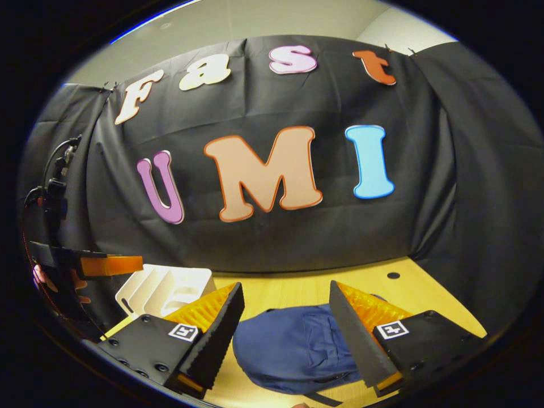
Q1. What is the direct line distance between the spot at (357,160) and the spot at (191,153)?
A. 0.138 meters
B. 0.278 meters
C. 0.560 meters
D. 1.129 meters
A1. C

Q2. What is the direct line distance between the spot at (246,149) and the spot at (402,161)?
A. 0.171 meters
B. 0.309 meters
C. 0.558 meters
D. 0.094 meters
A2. C

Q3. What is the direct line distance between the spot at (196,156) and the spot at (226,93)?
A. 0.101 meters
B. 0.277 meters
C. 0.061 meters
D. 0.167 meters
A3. B

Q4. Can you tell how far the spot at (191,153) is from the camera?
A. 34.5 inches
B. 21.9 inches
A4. B

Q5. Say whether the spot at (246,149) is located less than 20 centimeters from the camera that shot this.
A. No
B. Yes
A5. A

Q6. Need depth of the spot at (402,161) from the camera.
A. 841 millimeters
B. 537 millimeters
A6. B

